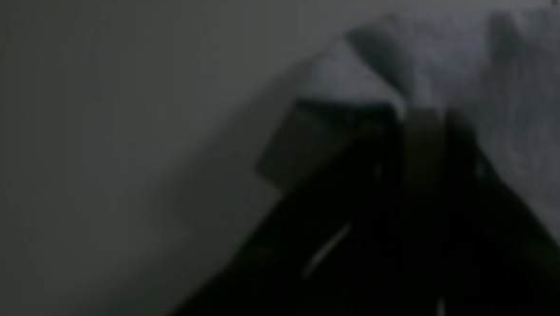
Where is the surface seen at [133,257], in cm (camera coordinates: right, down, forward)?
(-2.9, 2.1, 11.8)

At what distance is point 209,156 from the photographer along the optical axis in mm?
118

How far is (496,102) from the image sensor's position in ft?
0.360

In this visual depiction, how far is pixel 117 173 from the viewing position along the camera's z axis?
12.0cm

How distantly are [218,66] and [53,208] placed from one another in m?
0.044

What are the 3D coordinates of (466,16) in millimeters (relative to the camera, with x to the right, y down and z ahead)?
(42, -32, 112)

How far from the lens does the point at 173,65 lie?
0.395 feet

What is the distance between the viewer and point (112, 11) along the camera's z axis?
12.3cm

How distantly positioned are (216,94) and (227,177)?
18 mm

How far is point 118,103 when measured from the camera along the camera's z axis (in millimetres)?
121

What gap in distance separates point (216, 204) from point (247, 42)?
0.117 feet

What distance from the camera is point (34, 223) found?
121 mm

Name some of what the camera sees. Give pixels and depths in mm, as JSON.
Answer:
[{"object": "pale desk", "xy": [79, 11], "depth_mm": 123}]

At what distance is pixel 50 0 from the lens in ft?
0.408

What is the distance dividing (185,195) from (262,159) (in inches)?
0.69
